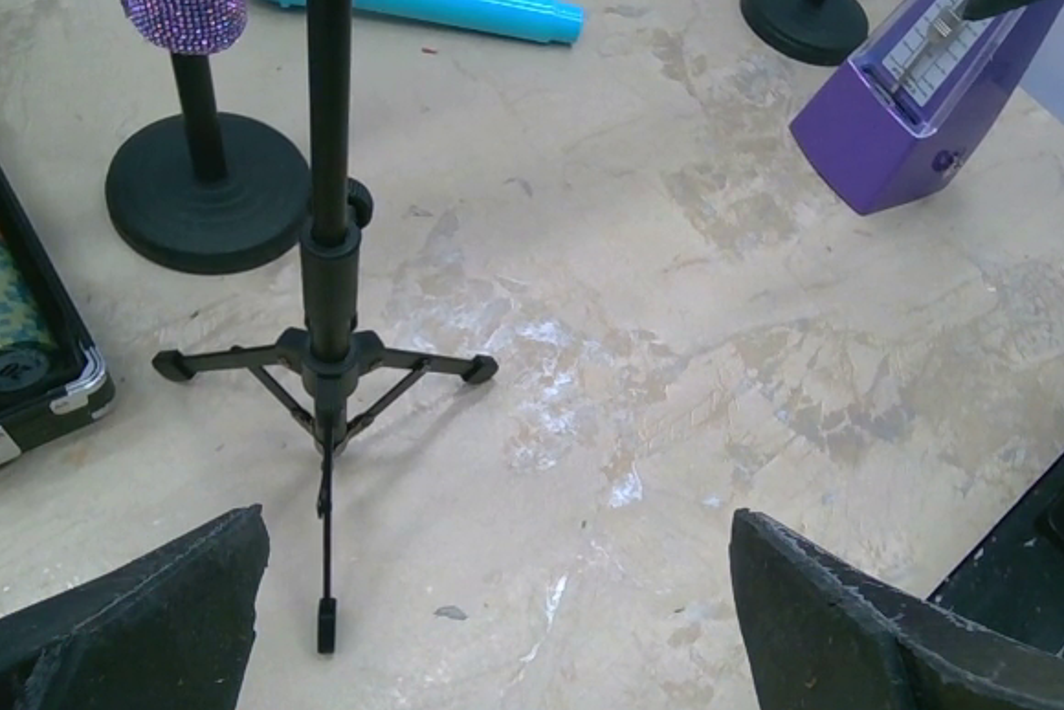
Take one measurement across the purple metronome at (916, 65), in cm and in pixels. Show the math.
True size ≈ 10.4 cm
Edges: (875, 30), (989, 128)
Apparent size = sqrt((989 - 875)^2 + (128 - 30)^2) = 150 px
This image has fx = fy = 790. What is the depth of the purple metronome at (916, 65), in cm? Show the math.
Distance = focal length * true size / apparent size = 790 * 10.4 / 150 = 54.8 cm
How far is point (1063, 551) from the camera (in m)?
0.445
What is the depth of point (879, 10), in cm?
69.6
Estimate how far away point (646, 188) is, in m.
0.523
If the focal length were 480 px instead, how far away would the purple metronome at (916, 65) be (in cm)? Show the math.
Distance = focal length * true size / apparent size = 480 * 10.4 / 150 = 33.3 cm
